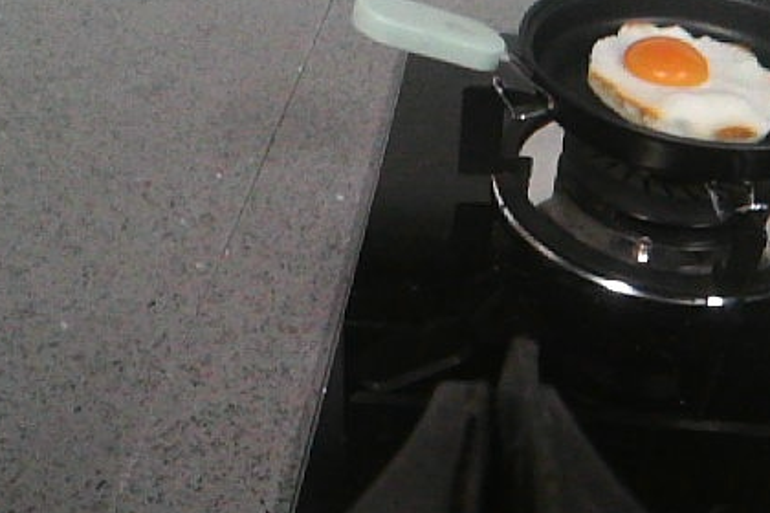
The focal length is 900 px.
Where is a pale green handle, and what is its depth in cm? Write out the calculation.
Position in the image: (407, 26)
Edges: (354, 9), (507, 55)
Apparent size = √((507 − 354)² + (55 − 9)²) = 160 px
Actual size ≈ 6.4 cm
Distance = focal length × actual size / apparent size = 900 × 6.4 / 160 = 36.0 cm
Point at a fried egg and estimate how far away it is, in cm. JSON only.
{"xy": [677, 83], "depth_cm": 41.0}
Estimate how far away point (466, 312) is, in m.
0.39
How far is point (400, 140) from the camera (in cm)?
48.7
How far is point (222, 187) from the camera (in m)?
0.45
